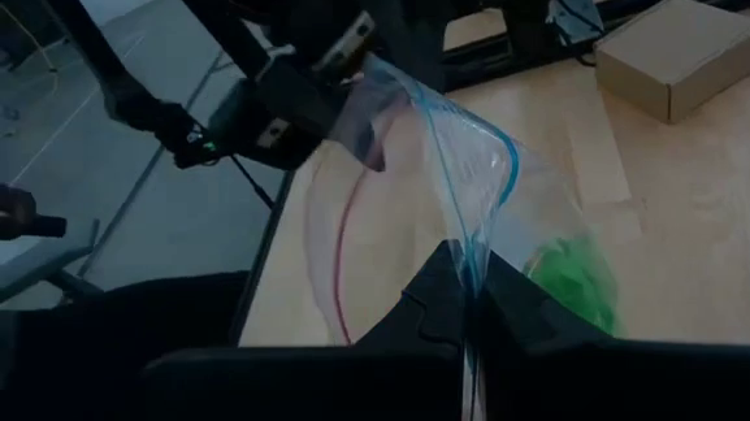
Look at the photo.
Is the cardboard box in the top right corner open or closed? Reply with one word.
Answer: Closed
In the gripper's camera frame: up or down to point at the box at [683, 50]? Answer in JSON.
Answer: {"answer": "up"}
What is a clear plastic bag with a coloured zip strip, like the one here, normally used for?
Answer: It is normally used for storing food or small items and sealing them inside.
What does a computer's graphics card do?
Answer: It processes and produces the images that are shown on the screen.
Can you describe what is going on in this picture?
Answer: A dark gripper is holding the edge of a clear plastic zip bag over a light wooden surface, with something bright green seen at the bag's right side. Other dark robotic equipment is at the top, also close to the bag. A brown cardboard container sits in the upper right corner, and a grey floor is visible on the left.
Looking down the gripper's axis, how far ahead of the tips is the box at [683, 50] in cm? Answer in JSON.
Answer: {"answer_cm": 32.1}
